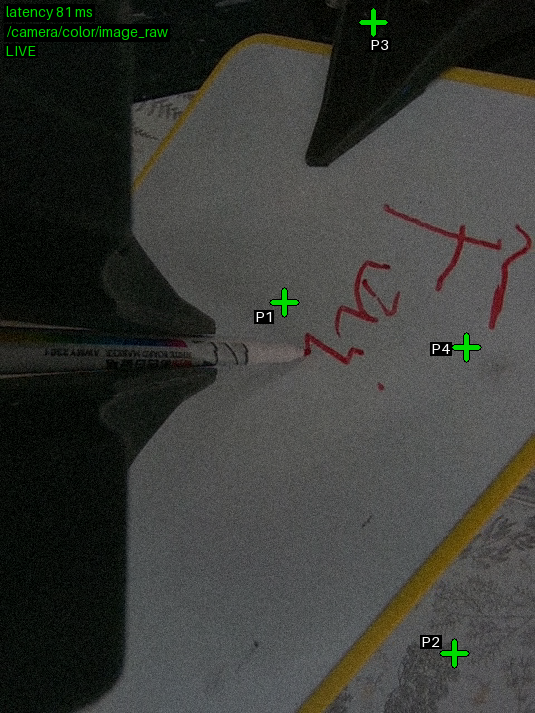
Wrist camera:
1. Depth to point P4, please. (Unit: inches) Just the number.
5.9
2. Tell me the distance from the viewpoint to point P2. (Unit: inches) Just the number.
14.2
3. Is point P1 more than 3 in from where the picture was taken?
yep
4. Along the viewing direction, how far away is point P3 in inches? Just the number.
7.9
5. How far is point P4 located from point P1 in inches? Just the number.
3.1
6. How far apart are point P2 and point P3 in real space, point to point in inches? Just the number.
17.5
